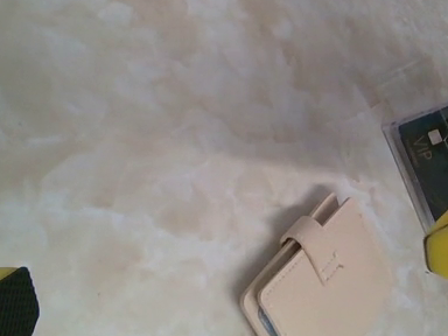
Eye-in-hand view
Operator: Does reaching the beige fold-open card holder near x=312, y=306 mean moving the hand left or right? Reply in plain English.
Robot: Compared with the jaws, the beige fold-open card holder near x=312, y=306 is off to the right.
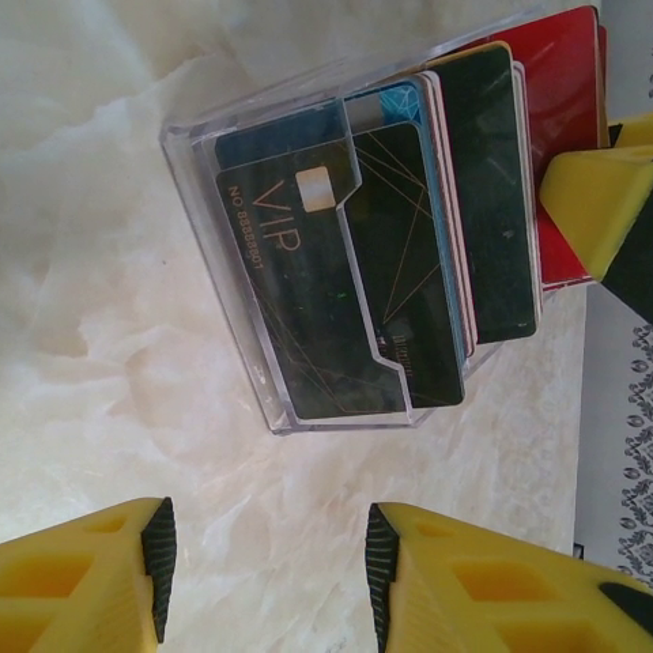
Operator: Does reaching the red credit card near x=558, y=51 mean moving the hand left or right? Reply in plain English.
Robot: Compared with the jaws, the red credit card near x=558, y=51 is off to the right.
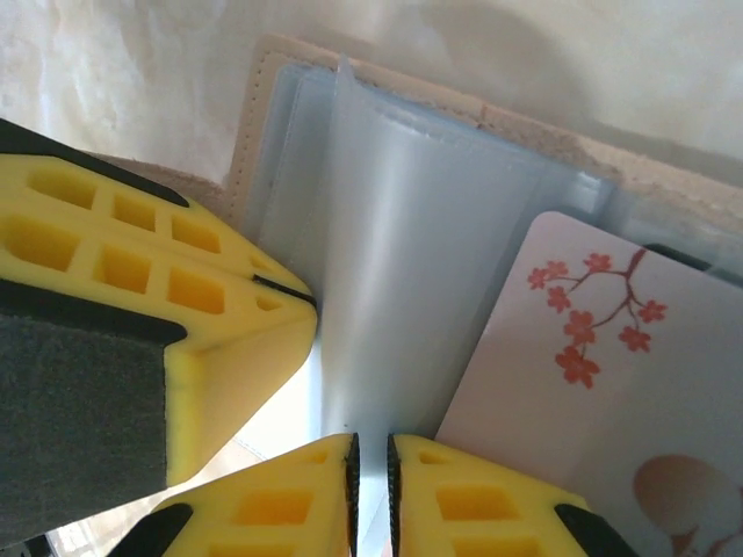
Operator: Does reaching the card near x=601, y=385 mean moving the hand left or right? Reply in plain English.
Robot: Compared with the jaws, the card near x=601, y=385 is off to the right.
